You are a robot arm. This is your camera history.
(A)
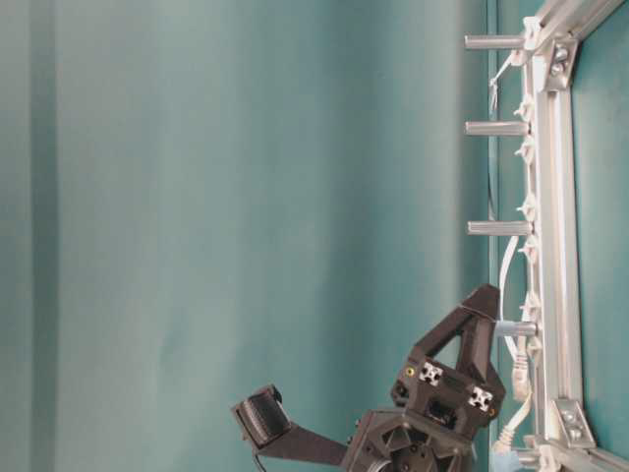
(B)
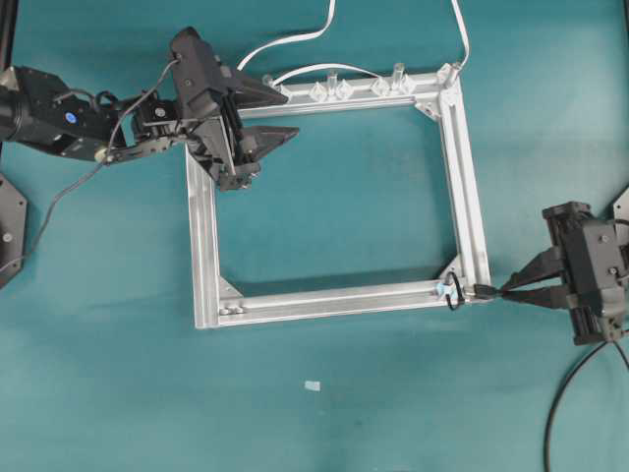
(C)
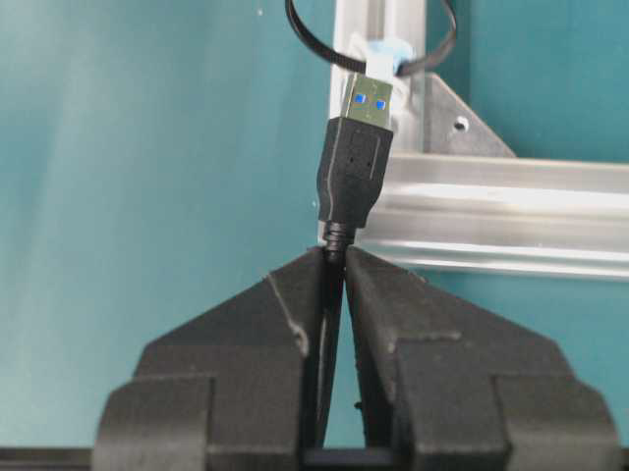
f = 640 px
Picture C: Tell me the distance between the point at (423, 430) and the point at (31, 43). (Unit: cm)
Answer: approx 23.6 cm
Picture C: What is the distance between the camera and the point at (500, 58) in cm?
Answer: That's 24.0 cm.
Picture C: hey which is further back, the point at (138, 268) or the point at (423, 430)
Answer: The point at (138, 268) is further.
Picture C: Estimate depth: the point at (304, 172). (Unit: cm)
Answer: Its depth is about 22.9 cm.
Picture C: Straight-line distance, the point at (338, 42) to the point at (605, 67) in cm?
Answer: I'd say 10.7 cm.
